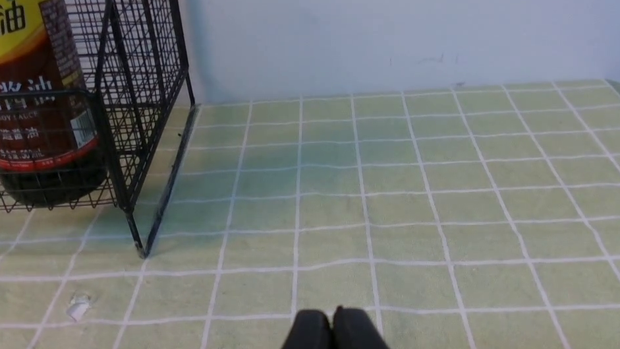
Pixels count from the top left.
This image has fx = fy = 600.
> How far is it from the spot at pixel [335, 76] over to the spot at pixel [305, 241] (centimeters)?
About 23.7 centimeters.
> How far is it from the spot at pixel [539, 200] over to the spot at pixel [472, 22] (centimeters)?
About 21.1 centimeters.
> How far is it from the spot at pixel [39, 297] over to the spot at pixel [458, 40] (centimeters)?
About 42.0 centimeters.
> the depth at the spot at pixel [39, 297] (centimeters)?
Maybe 36.9 centimeters.
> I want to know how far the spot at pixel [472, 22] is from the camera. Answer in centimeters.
I'd estimate 56.3 centimeters.
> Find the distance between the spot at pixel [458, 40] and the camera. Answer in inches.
Roughly 22.5 inches.
